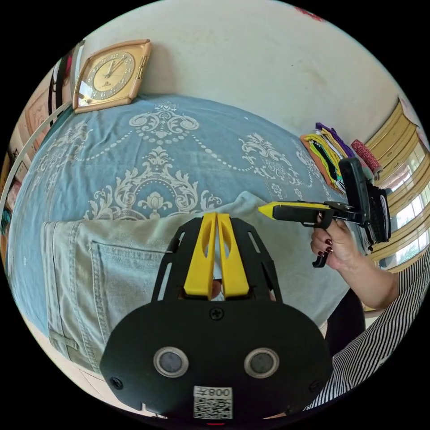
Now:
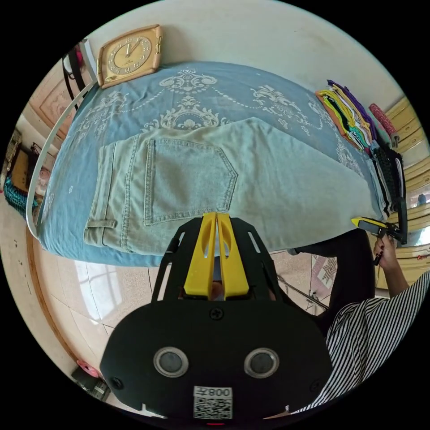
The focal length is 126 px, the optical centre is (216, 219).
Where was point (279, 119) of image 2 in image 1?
[272, 185]
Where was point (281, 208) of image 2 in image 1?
hidden
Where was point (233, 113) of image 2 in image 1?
[217, 183]
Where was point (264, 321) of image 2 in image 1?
on the gripper
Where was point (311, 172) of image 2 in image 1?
[308, 259]
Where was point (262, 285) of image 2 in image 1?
on the gripper
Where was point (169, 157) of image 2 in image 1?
[122, 279]
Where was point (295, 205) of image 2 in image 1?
hidden
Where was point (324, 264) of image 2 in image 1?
hidden
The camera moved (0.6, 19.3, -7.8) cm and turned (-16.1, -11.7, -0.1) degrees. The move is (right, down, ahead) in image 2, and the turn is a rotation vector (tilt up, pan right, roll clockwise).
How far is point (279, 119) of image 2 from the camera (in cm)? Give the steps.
In image 1: (272, 185)
Lens distortion: too large to triangulate
Depth ≈ 38.0 cm
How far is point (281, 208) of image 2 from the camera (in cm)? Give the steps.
In image 1: hidden, so can't triangulate
Depth ≈ 28.9 cm
